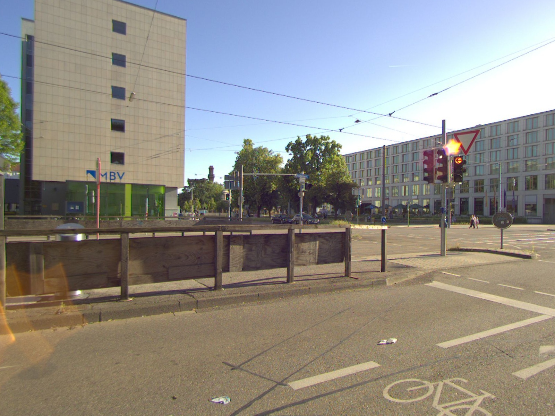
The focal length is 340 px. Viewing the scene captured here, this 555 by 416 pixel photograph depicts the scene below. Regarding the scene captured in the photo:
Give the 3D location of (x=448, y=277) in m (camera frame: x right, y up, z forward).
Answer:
(3.88, -1.51, 7.60)

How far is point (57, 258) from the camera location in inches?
187

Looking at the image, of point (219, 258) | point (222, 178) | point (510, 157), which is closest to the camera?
point (219, 258)

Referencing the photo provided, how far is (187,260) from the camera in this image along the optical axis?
5.60m

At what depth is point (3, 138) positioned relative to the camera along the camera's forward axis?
30.1 metres

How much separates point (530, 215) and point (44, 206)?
8315 centimetres

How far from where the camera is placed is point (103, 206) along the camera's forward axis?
31.8 metres

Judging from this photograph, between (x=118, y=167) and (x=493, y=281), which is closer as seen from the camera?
(x=493, y=281)

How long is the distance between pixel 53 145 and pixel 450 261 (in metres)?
36.6

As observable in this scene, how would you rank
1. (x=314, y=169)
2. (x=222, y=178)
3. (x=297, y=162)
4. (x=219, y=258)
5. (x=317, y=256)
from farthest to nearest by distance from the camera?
(x=297, y=162) → (x=314, y=169) → (x=222, y=178) → (x=317, y=256) → (x=219, y=258)

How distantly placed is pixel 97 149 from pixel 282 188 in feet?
137

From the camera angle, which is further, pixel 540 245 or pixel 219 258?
pixel 540 245

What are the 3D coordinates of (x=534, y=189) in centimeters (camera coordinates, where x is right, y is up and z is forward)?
(5542, 386, 7193)

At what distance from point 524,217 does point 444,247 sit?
2771 inches

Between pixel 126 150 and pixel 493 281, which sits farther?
pixel 126 150

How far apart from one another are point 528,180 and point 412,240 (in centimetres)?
7447

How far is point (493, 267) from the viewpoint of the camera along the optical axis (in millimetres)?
8804

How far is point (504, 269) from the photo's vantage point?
854 centimetres

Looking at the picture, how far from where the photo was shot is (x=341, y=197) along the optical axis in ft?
195

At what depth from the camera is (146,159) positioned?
37.7 m

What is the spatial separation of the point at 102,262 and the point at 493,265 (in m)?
9.39

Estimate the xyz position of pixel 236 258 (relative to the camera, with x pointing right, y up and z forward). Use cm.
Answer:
(-72, -85, 597)

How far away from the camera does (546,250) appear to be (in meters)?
12.7
